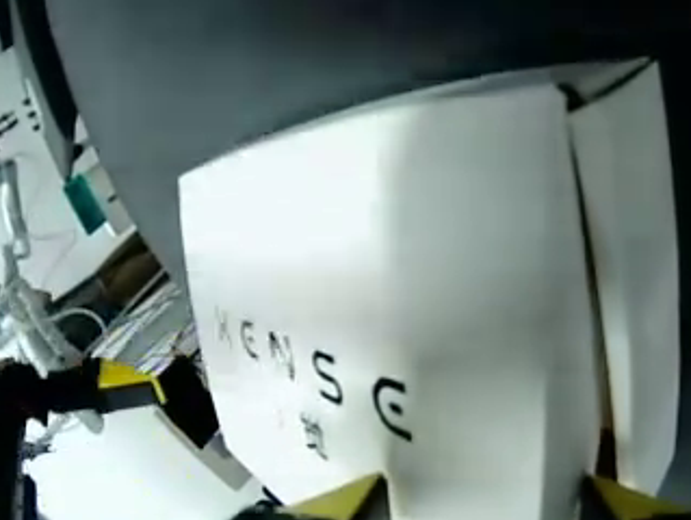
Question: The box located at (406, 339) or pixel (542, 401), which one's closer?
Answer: pixel (542, 401)

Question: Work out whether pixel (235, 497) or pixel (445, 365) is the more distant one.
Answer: pixel (235, 497)

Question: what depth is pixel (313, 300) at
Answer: around 4.9 inches

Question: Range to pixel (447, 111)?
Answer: around 3.0 inches

